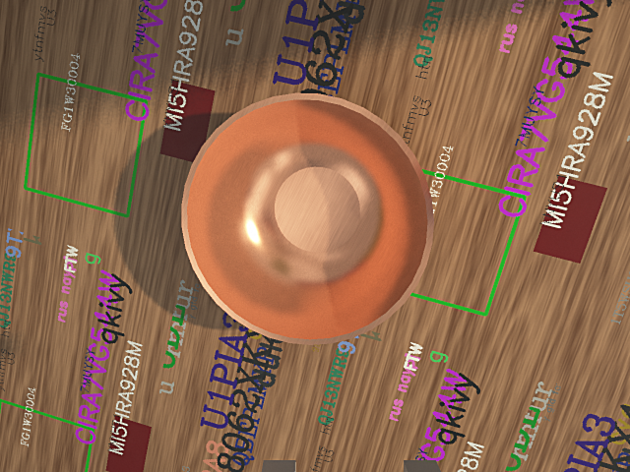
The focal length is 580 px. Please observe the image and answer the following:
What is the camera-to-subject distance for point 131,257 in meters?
0.353

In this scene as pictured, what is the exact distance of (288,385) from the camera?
0.354m

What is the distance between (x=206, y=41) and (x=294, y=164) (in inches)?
3.28

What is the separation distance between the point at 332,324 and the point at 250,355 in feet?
0.245

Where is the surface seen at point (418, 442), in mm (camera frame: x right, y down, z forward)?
(63, 124, 349)

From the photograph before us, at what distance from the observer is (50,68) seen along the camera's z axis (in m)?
0.336

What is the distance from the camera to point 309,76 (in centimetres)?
31.5

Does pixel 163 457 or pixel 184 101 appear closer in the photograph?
pixel 184 101

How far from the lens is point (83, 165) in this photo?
34.6 centimetres

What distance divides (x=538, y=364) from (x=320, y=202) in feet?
0.505

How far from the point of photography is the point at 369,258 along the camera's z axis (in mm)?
320

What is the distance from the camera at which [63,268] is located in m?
0.362

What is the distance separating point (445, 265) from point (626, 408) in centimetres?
13.0

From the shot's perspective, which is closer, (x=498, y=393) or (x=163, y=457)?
(x=498, y=393)

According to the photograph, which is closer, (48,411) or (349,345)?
(349,345)

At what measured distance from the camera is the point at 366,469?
0.358 metres

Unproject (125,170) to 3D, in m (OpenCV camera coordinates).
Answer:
(-0.112, -0.039, 0.342)

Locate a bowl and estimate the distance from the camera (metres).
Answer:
[307,218], 0.327 metres
